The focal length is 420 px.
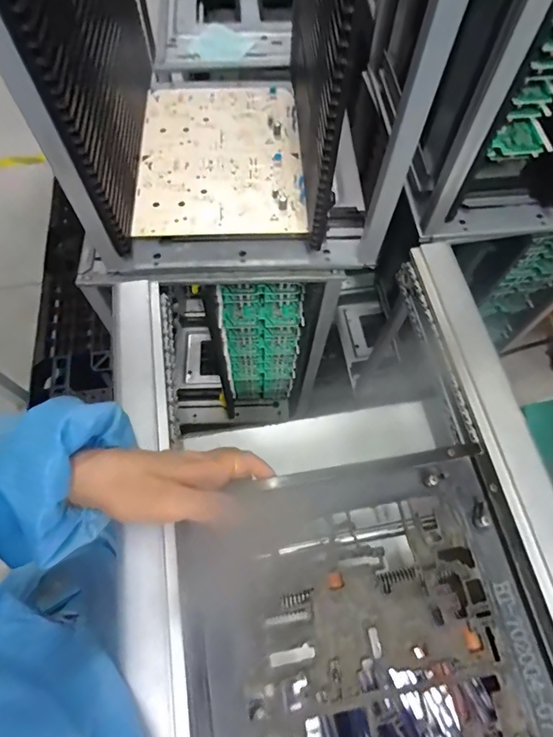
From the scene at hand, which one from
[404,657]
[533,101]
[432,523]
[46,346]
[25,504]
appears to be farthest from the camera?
[46,346]

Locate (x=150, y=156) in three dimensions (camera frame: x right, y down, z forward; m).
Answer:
(-0.161, -0.271, 0.535)

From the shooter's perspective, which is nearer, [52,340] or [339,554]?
[339,554]

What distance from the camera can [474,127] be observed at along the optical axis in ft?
1.277

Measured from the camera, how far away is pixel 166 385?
1.353ft

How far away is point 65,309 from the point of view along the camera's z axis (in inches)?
47.76

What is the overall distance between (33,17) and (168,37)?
0.561 m

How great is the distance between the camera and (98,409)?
0.297 meters

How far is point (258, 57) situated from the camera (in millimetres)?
705

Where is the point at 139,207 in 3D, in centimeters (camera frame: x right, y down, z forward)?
(-16.4, -19.3, 50.1)

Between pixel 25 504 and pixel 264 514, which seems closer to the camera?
pixel 25 504

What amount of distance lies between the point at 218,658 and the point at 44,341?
3.734 feet

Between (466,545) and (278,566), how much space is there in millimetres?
158

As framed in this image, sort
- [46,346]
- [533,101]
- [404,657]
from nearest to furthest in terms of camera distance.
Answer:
[404,657] → [533,101] → [46,346]

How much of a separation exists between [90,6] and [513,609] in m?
0.635

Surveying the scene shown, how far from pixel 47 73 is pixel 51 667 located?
1.378 ft

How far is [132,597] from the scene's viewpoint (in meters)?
0.326

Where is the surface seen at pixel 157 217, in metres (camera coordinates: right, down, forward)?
(-0.140, -0.178, 0.492)

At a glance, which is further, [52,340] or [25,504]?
[52,340]

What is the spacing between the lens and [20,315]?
1.425m

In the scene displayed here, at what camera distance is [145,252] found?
0.506 metres

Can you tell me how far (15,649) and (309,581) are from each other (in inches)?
8.39

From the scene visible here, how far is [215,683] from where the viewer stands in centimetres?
30.8
